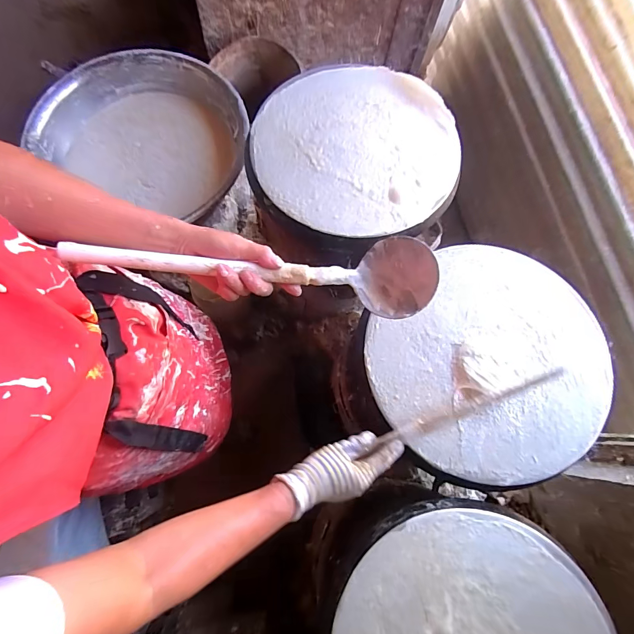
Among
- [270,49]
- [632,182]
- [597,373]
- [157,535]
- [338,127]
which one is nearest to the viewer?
[157,535]

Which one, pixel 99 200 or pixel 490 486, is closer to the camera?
pixel 99 200

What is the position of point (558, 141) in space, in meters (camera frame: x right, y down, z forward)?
(0.732, -0.531, 1.252)

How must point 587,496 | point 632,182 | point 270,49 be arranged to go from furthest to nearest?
point 270,49 > point 632,182 > point 587,496

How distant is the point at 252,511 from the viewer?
40.0 centimetres

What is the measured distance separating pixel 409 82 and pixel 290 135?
259 mm

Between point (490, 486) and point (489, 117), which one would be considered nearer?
point (490, 486)

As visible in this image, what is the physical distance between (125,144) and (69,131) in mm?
145

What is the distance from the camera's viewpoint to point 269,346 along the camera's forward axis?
1.331 m

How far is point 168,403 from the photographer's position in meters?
0.478

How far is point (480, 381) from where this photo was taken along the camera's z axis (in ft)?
1.811

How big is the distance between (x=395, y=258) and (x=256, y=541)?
0.365 metres

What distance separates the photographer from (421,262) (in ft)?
1.409

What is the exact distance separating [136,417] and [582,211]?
1328 millimetres

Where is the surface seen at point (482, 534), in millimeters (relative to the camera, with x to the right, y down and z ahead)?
(222, 300, 501)

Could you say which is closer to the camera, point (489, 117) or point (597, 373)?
point (597, 373)

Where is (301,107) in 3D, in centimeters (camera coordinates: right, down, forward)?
(-3.5, -39.3, 72.8)

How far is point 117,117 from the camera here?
987mm

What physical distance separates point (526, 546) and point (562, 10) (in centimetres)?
160.5

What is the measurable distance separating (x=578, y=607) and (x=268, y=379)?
0.992 m

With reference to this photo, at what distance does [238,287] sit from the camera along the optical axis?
1.330 feet

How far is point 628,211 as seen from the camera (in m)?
1.121

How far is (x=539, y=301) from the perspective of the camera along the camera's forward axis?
24.96 inches
